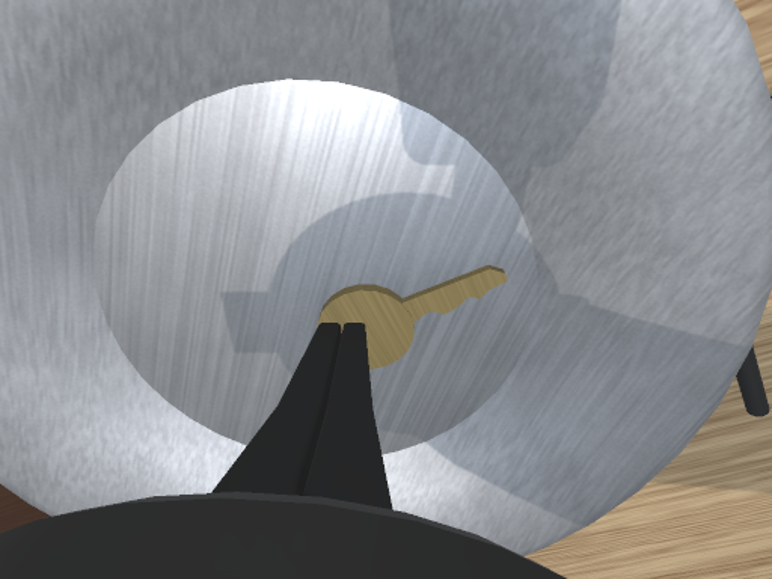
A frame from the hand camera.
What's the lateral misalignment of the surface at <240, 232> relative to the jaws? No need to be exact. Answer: 1 inch to the left
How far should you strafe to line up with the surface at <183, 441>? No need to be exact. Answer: 2 inches to the left
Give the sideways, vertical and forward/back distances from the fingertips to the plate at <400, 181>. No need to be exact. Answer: 0 inches to the right, then 1 inch up, then 1 inch forward
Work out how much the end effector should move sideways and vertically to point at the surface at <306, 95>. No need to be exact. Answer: 0 inches to the left, then 2 inches up
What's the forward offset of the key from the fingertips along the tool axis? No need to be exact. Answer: about 1 inch
